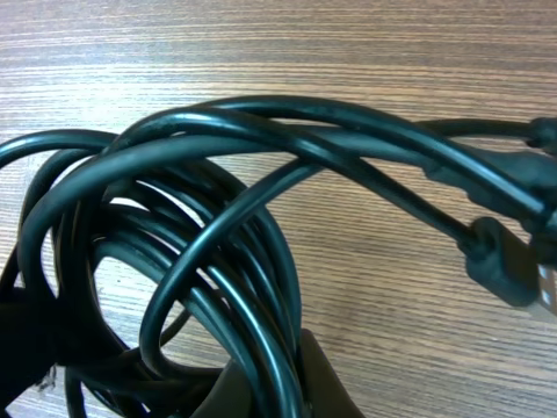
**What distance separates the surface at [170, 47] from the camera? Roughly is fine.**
9 inches

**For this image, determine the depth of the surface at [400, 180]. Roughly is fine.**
8 inches

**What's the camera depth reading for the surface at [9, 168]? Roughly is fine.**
10 inches

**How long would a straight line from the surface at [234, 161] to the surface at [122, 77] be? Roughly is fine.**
4 inches

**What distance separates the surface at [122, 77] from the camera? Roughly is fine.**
9 inches

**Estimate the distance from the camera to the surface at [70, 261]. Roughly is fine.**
4 inches

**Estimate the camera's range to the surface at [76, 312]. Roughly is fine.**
4 inches

